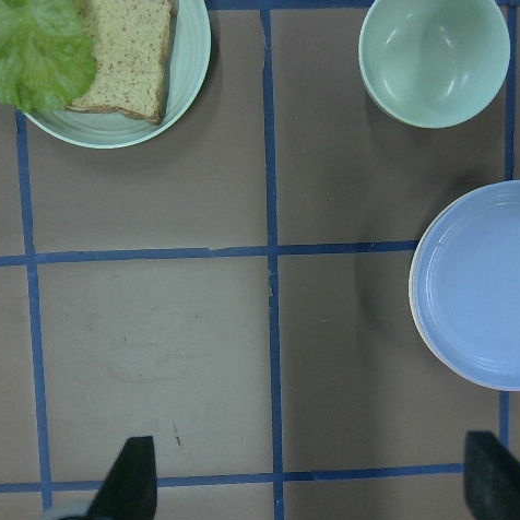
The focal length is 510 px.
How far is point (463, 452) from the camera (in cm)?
53.7
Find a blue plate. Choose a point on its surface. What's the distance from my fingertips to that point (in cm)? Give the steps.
Where the fingertips would meet: at (306, 445), depth ≈ 16.0 cm
Blue plate: at (512, 267), depth ≈ 51.1 cm
Forward = object depth - fingertip depth = 51.1 - 16.0 = 35.1 cm
Right of the fingertips ≈ 23.5 cm
Down from the fingertips ≈ -5.5 cm
Straight-line distance = sqrt(forward^2 + right^2 + down^2) = sqrt(35.1^2 + 23.5^2 + (-5.5)^2) = 42.6 cm
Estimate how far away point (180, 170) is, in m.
0.501
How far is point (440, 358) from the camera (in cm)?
49.3
